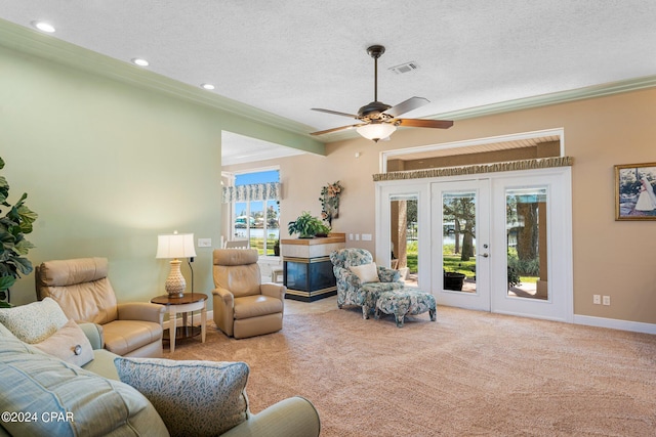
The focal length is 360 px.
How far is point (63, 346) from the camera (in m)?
2.18
